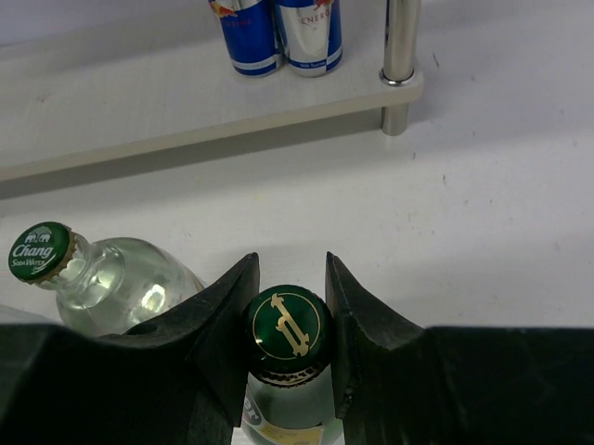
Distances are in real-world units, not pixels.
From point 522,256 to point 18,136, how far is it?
469 millimetres

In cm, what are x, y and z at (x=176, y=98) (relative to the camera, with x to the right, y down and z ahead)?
(-12.0, -11.5, 34.1)

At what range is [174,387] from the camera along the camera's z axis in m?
0.06

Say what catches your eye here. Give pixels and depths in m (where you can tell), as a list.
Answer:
- clear Chang bottle (102, 273)
- green-and-gold cap (289, 324): 0.101 m

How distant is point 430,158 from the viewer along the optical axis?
0.34 m

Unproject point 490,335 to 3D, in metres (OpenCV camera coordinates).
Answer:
(0.017, 0.010, 0.033)

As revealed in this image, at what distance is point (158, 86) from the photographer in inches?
13.92

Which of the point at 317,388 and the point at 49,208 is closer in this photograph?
the point at 317,388

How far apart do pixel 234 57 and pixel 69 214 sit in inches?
9.37

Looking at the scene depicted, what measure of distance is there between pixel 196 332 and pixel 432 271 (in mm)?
252

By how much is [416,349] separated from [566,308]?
29.0 centimetres

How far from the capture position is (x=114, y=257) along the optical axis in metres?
0.18

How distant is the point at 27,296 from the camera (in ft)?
1.11

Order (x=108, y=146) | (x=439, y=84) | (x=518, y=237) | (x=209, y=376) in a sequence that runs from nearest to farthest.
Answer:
(x=209, y=376) < (x=518, y=237) < (x=108, y=146) < (x=439, y=84)

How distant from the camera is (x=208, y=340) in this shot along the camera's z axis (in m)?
0.08

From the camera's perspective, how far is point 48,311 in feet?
1.08

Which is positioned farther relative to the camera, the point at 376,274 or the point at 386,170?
the point at 386,170

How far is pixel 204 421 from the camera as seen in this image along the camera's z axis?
0.260 ft
